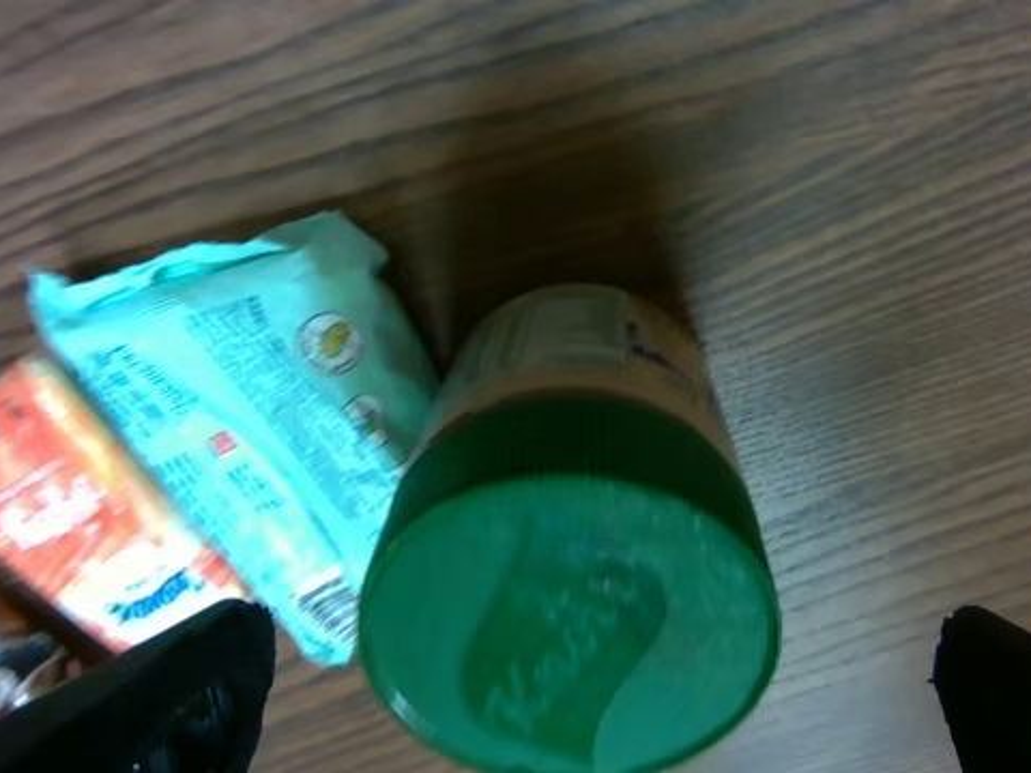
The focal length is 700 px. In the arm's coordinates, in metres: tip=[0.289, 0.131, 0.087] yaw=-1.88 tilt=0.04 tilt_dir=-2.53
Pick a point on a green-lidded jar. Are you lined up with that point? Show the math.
Green-lidded jar: at (568, 619)
Going straight down, the gripper lands at: (605, 593)
Gap right in the image: about -0.005 m
Gap up in the image: about -0.005 m
Image right, in the arm's axes = (cos(yaw), sin(yaw)) = (cos(-1.88), sin(-1.88)) = (-0.304, -0.953)
Image up, in the arm's axes = (-sin(yaw), cos(yaw)) = (0.953, -0.304)
Move = gap right * image right + gap up * image up = -0.005 * (-0.304, -0.953) + (-0.005) * (0.953, -0.304) = (-0.003, 0.006) m
New position = tip + move = (0.289, 0.131) + (-0.003, 0.006) = (0.286, 0.137) m
Distance to move = sqrt((-0.003)^2 + 0.006^2) = 0.007 m
Lined up (within 0.02 m)? 0.007 < 0.02, so yes
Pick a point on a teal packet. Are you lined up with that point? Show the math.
Teal packet: at (224, 404)
Going straight down, the gripper lands at: (605, 593)
Gap right in the image: about -0.081 m
Gap up in the image: about 0.003 m
Image right, in the arm's axes = (cos(yaw), sin(yaw)) = (cos(-1.88), sin(-1.88)) = (-0.304, -0.953)
Image up, in the arm's axes = (-sin(yaw), cos(yaw)) = (0.953, -0.304)
Move = gap right * image right + gap up * image up = -0.081 * (-0.304, -0.953) + 0.003 * (0.953, -0.304) = (0.027, 0.076) m
New position = tip + move = (0.289, 0.131) + (0.027, 0.076) = (0.316, 0.207) m
Distance to move = sqrt(0.027^2 + 0.076^2) = 0.081 m
Lined up (within 0.02 m)? 0.081 >= 0.02, so no
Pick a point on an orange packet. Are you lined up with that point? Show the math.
Orange packet: at (31, 512)
Going straight down, the gripper lands at: (605, 593)
Gap right in the image: about -0.134 m
Gap up in the image: about -0.026 m, after correcting for the viewing angle (in raw pixels, the point is above the landing spot)
Image right, in the arm's axes = (cos(yaw), sin(yaw)) = (cos(-1.88), sin(-1.88)) = (-0.304, -0.953)
Image up, in the arm's axes = (-sin(yaw), cos(yaw)) = (0.953, -0.304)
Move = gap right * image right + gap up * image up = -0.134 * (-0.304, -0.953) + (-0.026) * (0.953, -0.304) = (0.016, 0.136) m
New position = tip + move = (0.289, 0.131) + (0.016, 0.136) = (0.305, 0.267) m
Distance to move = sqrt(0.016^2 + 0.136^2) = 0.137 m
Lined up (within 0.02 m)? 0.137 >= 0.02, so no
